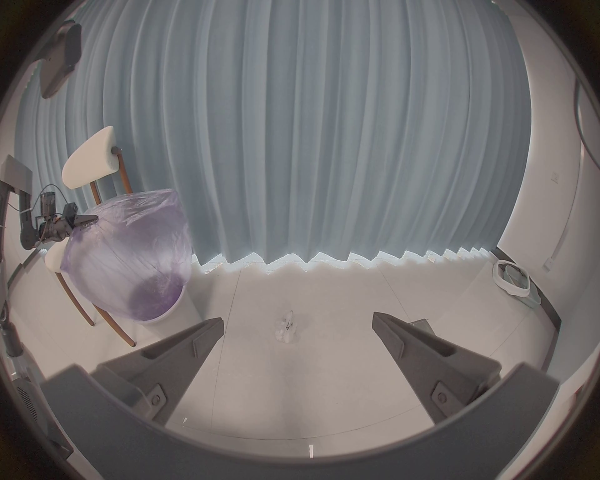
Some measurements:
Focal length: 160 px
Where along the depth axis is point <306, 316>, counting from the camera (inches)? 25.1
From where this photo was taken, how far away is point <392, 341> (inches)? 2.8
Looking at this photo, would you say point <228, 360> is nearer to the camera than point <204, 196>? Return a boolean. True
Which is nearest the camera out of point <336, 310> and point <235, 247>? point <336, 310>
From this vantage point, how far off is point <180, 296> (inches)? 16.0
